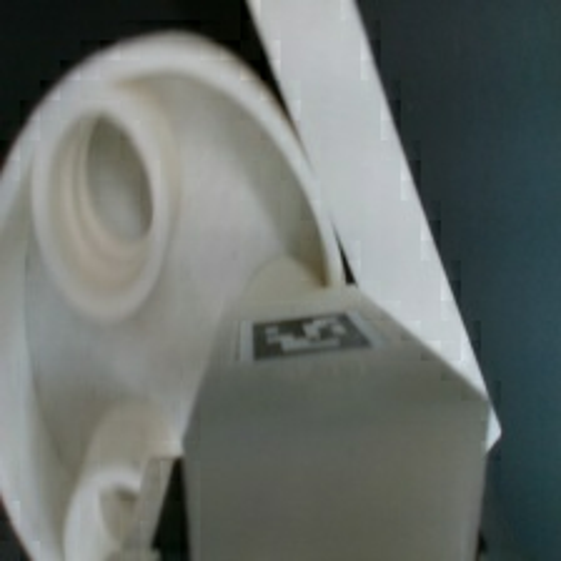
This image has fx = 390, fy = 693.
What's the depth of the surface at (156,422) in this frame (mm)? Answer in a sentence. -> The surface at (156,422) appears at a camera distance of 132 mm.
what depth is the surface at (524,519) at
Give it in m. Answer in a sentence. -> Measured from the camera, the surface at (524,519) is 0.169 m away.
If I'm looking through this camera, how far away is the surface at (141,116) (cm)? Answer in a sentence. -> Relative to the camera, the surface at (141,116) sits at a depth of 10.4 cm.
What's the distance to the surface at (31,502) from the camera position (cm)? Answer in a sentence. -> The estimated depth of the surface at (31,502) from the camera is 11.9 cm.
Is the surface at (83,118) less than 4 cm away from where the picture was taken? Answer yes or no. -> No.
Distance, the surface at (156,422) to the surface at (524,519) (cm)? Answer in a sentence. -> Taking depth into account, the surface at (156,422) and the surface at (524,519) are 15.3 cm apart.
